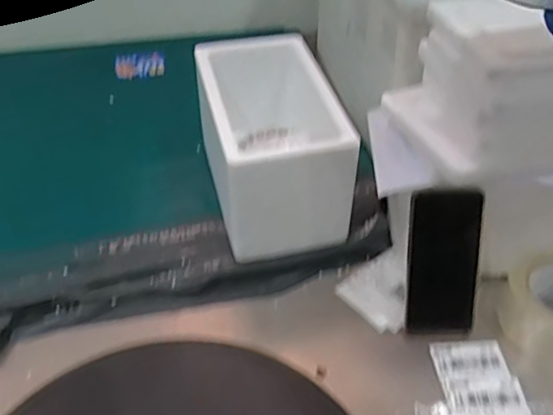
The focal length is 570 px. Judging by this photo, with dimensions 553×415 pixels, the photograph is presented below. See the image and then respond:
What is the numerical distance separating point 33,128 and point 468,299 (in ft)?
2.306

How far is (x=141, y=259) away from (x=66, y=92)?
425 mm

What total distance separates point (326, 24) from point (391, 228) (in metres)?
0.466

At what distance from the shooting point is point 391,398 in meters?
0.578

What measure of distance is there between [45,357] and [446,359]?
0.431 meters

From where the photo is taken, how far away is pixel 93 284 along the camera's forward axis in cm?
65.4

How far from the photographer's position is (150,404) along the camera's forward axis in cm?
56.2

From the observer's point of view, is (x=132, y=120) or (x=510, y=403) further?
(x=132, y=120)

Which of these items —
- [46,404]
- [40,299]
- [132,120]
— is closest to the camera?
[46,404]

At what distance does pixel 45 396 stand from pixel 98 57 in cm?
64.3

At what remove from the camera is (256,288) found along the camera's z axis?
67.8 centimetres

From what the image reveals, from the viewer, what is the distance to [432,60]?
0.594 meters

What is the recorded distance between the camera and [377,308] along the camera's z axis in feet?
2.160

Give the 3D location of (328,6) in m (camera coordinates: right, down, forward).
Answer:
(0.092, -0.352, 0.995)

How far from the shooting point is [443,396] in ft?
1.883

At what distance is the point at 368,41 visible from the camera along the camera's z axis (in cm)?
80.9

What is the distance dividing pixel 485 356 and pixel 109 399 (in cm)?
39.3

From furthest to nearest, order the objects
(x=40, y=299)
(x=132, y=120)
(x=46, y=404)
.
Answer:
(x=132, y=120) → (x=40, y=299) → (x=46, y=404)

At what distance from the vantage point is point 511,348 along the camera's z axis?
2.053ft

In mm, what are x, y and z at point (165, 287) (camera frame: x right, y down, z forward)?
(-129, 93, 663)

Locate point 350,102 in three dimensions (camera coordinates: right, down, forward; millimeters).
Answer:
(123, -176, 951)

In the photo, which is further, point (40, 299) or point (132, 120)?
point (132, 120)

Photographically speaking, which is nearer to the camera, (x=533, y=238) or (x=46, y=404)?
(x=46, y=404)
